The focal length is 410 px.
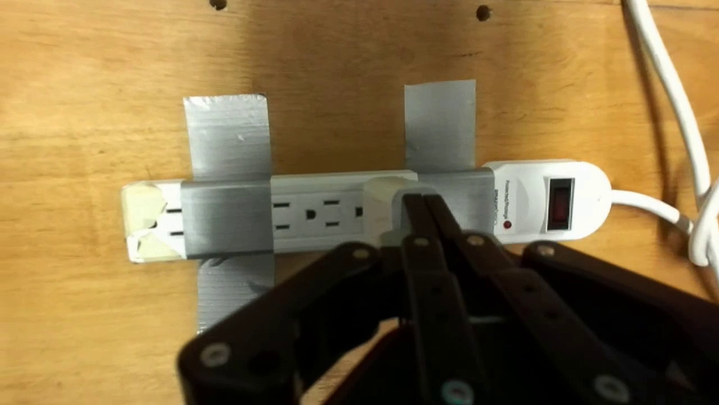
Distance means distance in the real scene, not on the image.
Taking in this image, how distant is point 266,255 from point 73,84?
0.485ft

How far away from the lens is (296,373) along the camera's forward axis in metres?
0.09

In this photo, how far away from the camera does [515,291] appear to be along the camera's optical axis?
98 mm

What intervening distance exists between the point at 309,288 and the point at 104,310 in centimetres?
21.7

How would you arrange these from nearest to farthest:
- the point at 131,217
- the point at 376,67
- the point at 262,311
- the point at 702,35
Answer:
1. the point at 262,311
2. the point at 131,217
3. the point at 376,67
4. the point at 702,35

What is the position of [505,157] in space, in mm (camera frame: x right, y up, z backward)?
(98, 32, -280)

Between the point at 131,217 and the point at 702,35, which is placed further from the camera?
the point at 702,35

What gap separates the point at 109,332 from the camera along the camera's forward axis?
260 millimetres

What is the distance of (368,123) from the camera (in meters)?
0.26

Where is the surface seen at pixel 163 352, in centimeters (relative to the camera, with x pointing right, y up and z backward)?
(-12.8, -9.6, -26.7)

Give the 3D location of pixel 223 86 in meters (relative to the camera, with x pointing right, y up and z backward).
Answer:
(-0.082, 0.071, -0.247)

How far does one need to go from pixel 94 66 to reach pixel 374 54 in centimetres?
16.2

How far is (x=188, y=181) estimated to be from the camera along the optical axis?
233 millimetres

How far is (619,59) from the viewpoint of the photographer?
0.28m

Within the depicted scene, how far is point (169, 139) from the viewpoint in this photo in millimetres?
248

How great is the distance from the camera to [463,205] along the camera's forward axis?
247mm

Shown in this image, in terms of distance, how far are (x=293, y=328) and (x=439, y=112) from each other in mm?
206

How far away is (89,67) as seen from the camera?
0.23 metres

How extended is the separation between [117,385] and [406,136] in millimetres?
246

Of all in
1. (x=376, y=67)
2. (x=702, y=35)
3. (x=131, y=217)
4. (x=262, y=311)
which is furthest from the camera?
(x=702, y=35)

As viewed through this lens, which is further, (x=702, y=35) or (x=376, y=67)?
(x=702, y=35)

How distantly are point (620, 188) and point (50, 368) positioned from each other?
39.8 cm

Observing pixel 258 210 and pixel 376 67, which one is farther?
pixel 376 67
